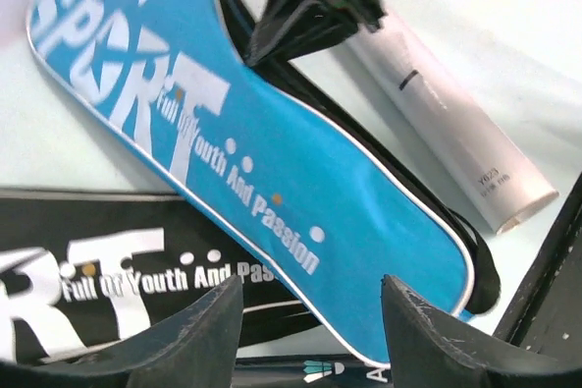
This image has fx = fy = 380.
As seen in the photo, from the blue cover located at (271, 171) the gripper is off to the right.
The black cover located at (112, 235) reaches the white tube located at (501, 181) after moving, by the camera's directions, 361 millimeters right, 50 millimeters up and 1 millimeter forward.
Toward the blue cover located at (271, 171), the black cover located at (112, 235) must move in the image in this vertical direction: up.
